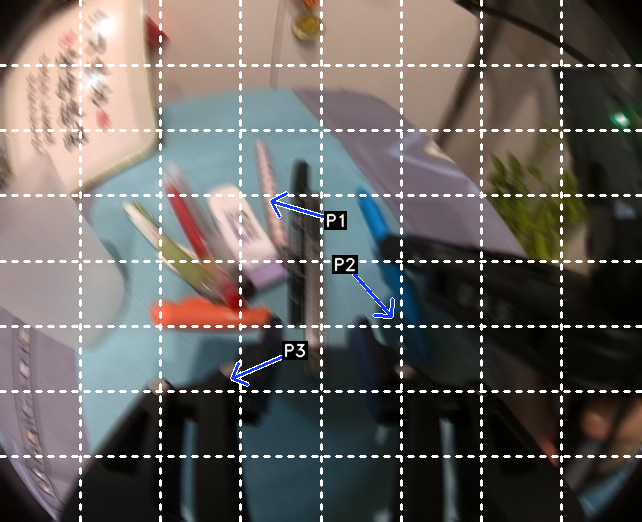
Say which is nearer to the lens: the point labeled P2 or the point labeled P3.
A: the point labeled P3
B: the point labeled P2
A
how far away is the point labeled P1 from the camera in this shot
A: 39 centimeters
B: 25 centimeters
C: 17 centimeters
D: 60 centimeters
C
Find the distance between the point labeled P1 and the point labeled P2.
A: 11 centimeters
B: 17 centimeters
A
